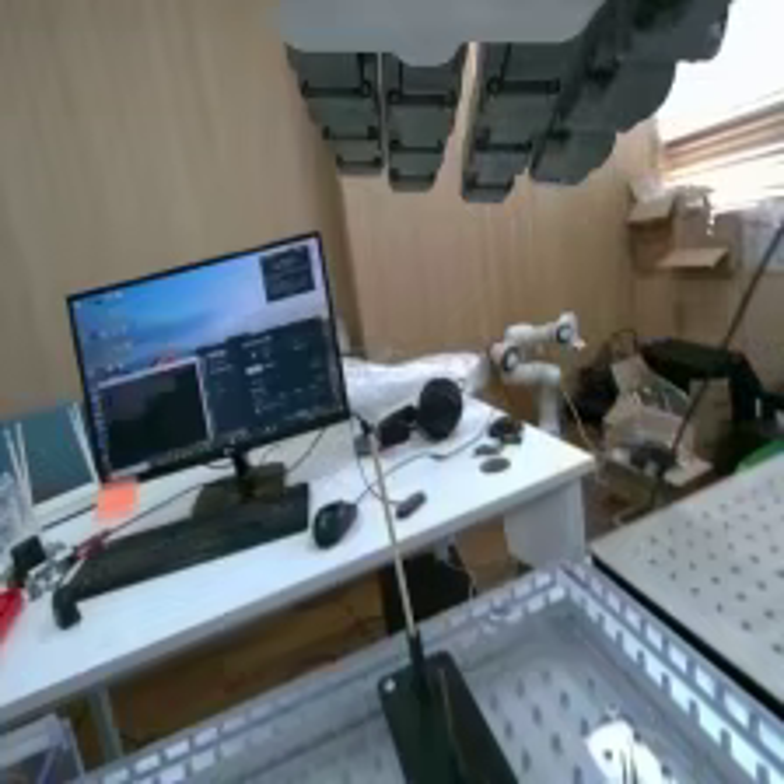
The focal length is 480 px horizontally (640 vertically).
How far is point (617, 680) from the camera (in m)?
0.371
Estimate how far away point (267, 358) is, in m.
1.023
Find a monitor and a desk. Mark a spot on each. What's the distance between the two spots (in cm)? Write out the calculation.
Monitor: at (218, 369), depth ≈ 101.3 cm
Desk: at (299, 579), depth ≈ 72.0 cm
Difference in the image plane ≈ 33.8 cm
Depth difference = 101.3 − 72.0 = 29.3 cm
Straight-line distance = √(difference in the image plane² + depth difference²) = √(33.8² + 29.3²) = 44.7 cm
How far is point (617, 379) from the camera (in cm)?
252.7
